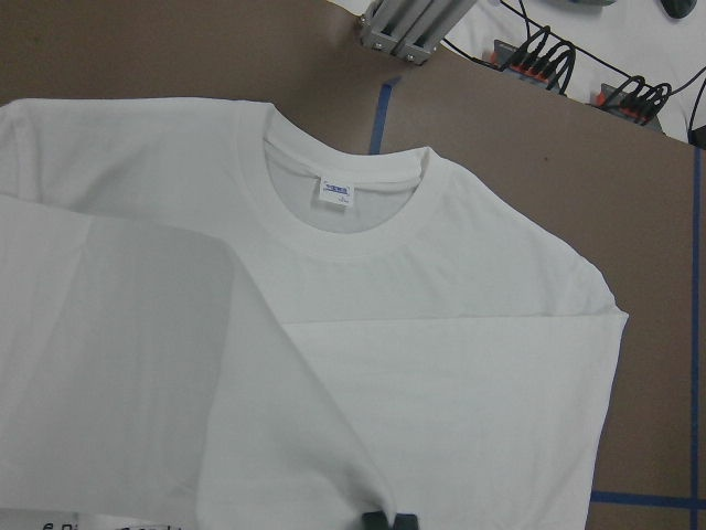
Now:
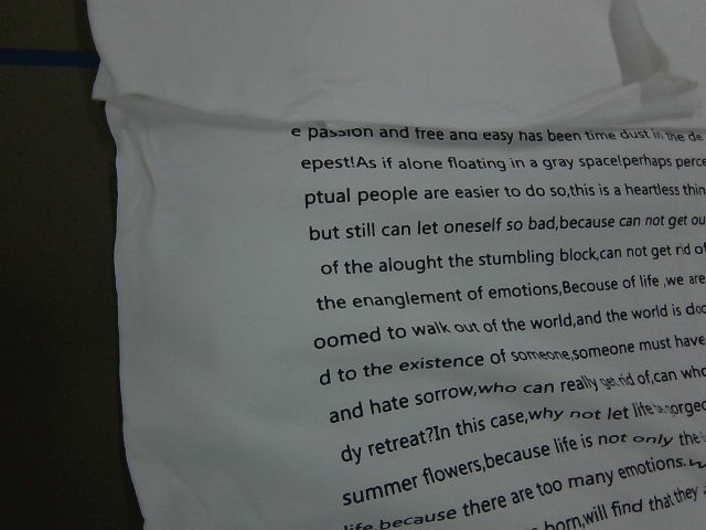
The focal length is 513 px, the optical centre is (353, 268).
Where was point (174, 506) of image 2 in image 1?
out of view
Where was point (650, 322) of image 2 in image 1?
out of view
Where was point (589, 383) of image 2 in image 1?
out of view
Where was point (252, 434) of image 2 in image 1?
out of view
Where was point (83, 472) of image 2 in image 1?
out of view
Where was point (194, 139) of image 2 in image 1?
out of view
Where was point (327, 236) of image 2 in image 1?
out of view
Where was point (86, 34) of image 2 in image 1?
out of view
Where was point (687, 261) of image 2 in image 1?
out of view
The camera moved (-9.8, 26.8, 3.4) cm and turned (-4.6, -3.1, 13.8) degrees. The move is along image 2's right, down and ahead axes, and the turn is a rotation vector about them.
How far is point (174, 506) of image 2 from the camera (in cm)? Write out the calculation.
Match in image 1: out of view, so can't triangulate
Depth ~ 26.7 cm
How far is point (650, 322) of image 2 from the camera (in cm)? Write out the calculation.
Match in image 1: out of view, so can't triangulate
Depth ~ 36.1 cm
